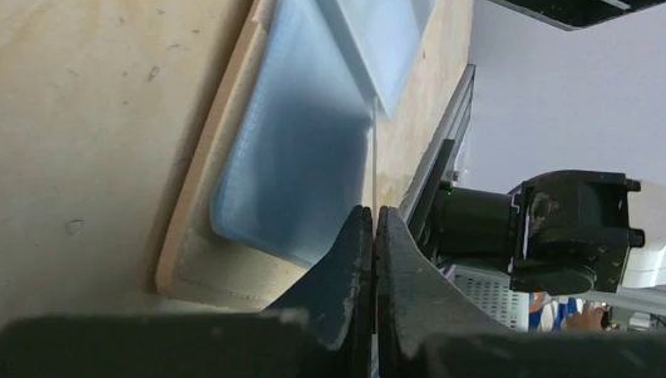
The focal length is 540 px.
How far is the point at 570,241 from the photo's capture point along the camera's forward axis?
364 millimetres

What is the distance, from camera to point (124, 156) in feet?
0.307

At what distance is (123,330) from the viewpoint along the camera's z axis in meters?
0.034

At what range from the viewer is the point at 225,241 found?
0.416 ft

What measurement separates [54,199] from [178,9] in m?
0.040

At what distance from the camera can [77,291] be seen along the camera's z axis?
8.9 cm

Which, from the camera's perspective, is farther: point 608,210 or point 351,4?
point 608,210

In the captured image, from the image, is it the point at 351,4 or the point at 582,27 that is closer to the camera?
the point at 351,4

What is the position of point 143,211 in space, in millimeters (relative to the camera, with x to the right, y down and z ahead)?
(-34, 4, 101)

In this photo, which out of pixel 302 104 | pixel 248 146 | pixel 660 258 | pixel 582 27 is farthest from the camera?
pixel 660 258

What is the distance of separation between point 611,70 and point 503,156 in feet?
0.584

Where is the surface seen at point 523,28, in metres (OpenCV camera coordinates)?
(0.235, -0.198, 0.637)

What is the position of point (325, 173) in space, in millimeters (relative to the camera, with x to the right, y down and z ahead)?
(-2, -5, 166)

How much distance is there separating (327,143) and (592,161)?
62.8 centimetres

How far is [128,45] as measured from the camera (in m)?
0.089

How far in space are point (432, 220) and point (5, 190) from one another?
1.191ft

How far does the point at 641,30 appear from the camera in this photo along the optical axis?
592 millimetres

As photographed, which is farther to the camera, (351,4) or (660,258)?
(660,258)

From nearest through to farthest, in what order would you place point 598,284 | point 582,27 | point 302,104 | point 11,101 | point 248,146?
point 11,101, point 248,146, point 302,104, point 582,27, point 598,284

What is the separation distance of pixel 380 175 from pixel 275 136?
151mm

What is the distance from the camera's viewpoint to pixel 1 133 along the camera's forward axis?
7.1cm

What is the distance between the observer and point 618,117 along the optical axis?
25.54 inches

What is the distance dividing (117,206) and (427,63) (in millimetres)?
292
